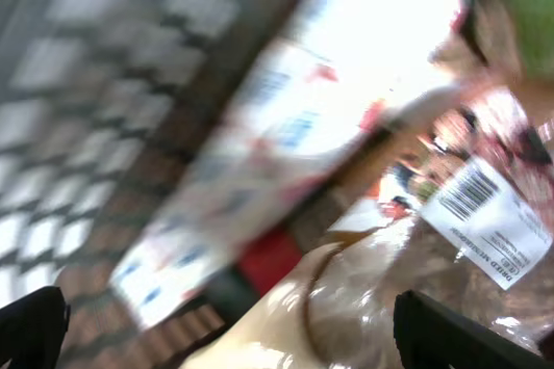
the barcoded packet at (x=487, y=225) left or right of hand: Right
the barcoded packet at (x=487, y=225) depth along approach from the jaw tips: 7 centimetres
